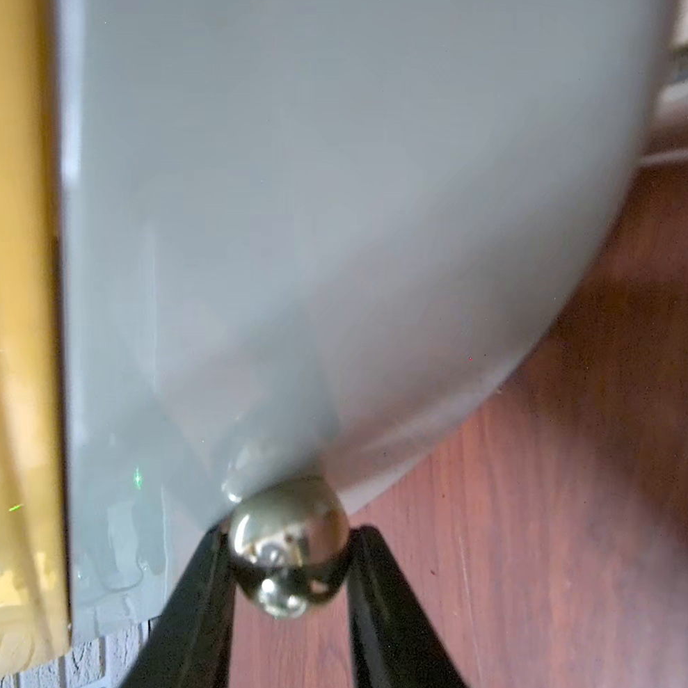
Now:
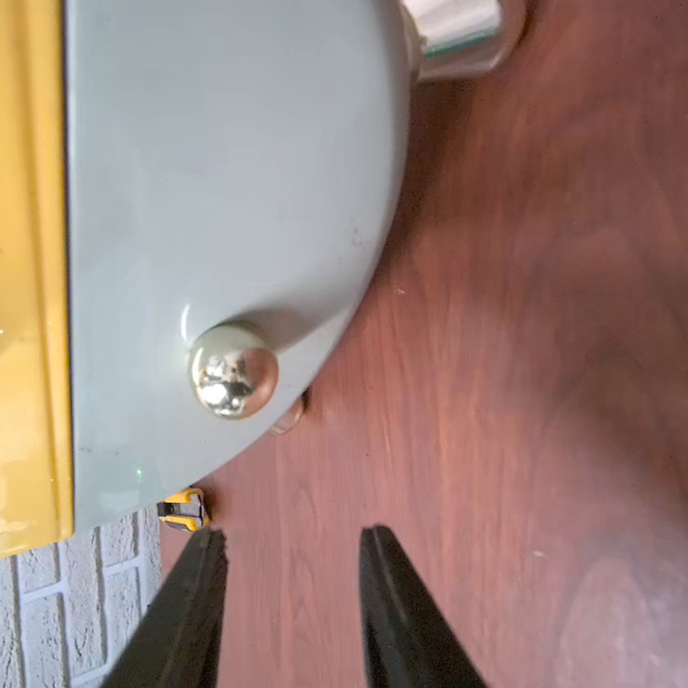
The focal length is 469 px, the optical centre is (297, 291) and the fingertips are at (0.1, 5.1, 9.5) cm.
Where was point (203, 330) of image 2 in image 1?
[253, 491]
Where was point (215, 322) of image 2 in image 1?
[269, 481]
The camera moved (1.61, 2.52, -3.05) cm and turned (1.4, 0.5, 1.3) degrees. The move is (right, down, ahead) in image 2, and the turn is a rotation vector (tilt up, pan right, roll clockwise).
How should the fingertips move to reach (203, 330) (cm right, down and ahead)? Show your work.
Same point in image 1: (253, 491)
Lens distortion: small
Corrected for the turn = (253, 491) rotated by (-1.4, -0.5, -1.3) degrees = (253, 506)
Parallax in y = 506 − 330 = 176 px
Pixels from centre = 506 − 291 = 215 px
Depth = (focal length × move down − pixels from centre × move ahead) / parallax = (469 × 2.52 − 215 × (-3.05)) / 176 = (1181.88 − (-655.75)) / 176 = 1837.63 / 176 = 10.4 cm
Right of the camera = (x − centre x) × depth / focal length = (203 − 297) × 10.4 / 469 = -2.1 cm
Down from the camera = (y − centre y) × depth / focal length = (330 − 291) × 10.4 / 469 = 0.9 cm
From the fingertips = (right, down, depth) − fingertips = (-2.1, 0.9, 10.4) − (0.1, 5.1, 9.5) = (-2.2, -4.2, 0.9) cm
Is that point where the fingertips would close? no
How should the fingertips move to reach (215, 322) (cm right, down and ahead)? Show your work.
Same point in image 1: (269, 481)
Lens distortion: small
Corrected for the turn = (269, 481) rotated by (-1.4, -0.5, -1.3) degrees = (269, 495)
Parallax in y = 495 − 322 = 173 px
Pixels from centre = 495 − 291 = 204 px
Depth = (focal length × move down − pixels from centre × move ahead) / parallax = (469 × 2.52 − 204 × (-3.05)) / 173 = (1181.88 − (-622.2)) / 173 = 1804.08 / 173 = 10.4 cm
Right of the camera = (x − centre x) × depth / focal length = (215 − 297) × 10.4 / 469 = -1.8 cm
Down from the camera = (y − centre y) × depth / focal length = (322 − 291) × 10.4 / 469 = 0.7 cm
From the fingertips = (right, down, depth) − fingertips = (-1.8, 0.7, 10.4) − (0.1, 5.1, 9.5) = (-1.9, -4.4, 0.9) cm
Is that point where the fingertips would close? no
